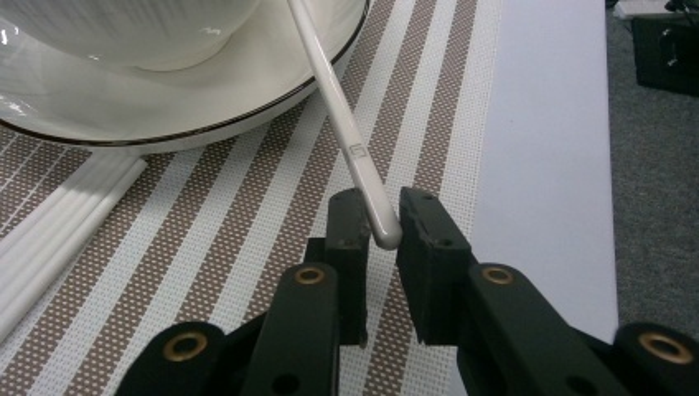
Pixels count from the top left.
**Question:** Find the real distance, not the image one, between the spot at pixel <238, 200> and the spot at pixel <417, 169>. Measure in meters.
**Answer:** 0.075

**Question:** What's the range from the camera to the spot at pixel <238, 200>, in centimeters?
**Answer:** 14.4

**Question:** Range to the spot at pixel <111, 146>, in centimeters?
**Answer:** 11.8

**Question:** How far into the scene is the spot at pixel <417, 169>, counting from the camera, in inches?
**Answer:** 6.0

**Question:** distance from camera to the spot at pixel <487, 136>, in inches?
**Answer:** 6.3

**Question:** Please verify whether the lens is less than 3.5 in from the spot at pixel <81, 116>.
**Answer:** No.

